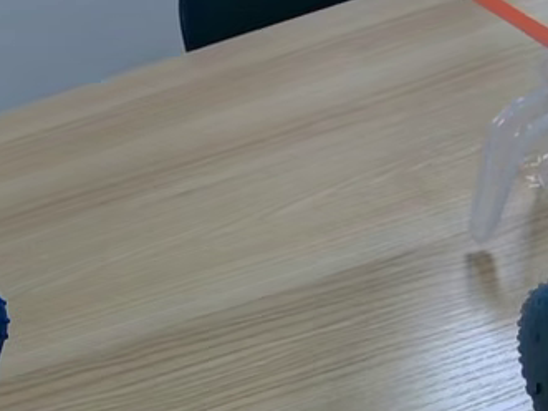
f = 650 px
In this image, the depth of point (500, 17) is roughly 65 cm.
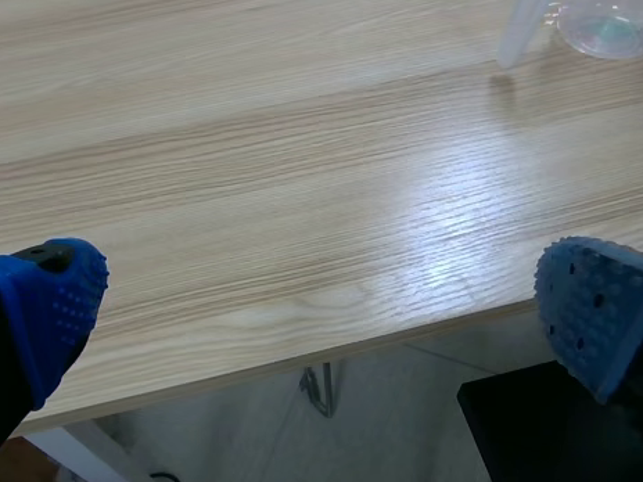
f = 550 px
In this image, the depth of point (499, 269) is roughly 32 cm.
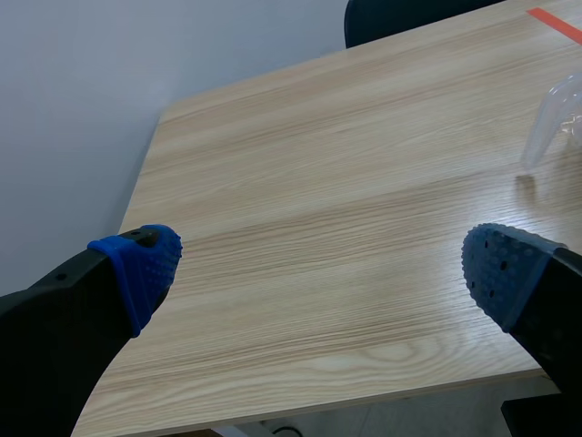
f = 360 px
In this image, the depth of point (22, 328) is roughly 6 cm.
